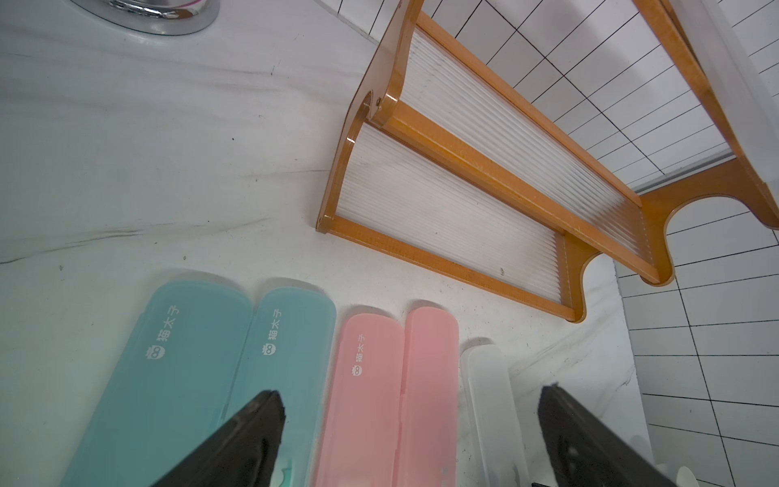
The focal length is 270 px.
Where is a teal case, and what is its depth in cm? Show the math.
Position in the image: (285, 359)
Endpoints: (236, 377), (322, 395)
Size in the image = sqrt((322 - 236)^2 + (395 - 377)^2) = 88 px
True size: about 7.6 cm
Distance = focal length * true size / size in the image = 270 * 7.6 / 88 = 23.3 cm
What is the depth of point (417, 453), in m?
0.29
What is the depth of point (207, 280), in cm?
24.8
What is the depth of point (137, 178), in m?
0.24
